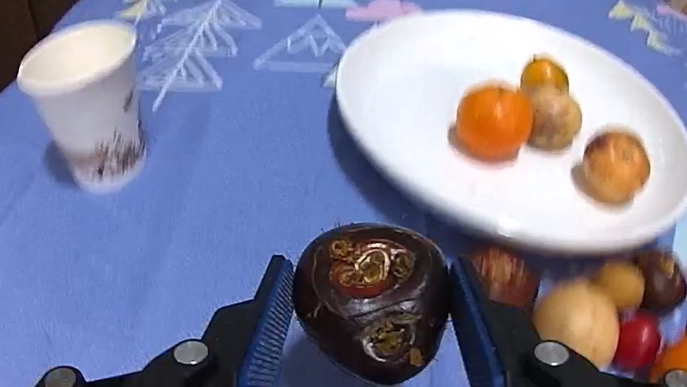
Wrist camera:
Input: Report the point-to-point distance between the white paper cup @ x=85, y=108 and the white oval plate @ x=421, y=108.
1: 215 mm
2: 129 mm
Output: 1: 215 mm
Input: Would you say the dark brown fruit is wider than 20 mm?
1: Yes
2: No
Output: 1: Yes
Input: Which is nearer to the camera, would you say: the white oval plate or the dark brown fruit?
1: the white oval plate
2: the dark brown fruit
Output: 2: the dark brown fruit
Input: From where this photo was taken, how far away is the white paper cup?
1: 200 mm
2: 968 mm
3: 440 mm
4: 91 mm
Output: 1: 200 mm
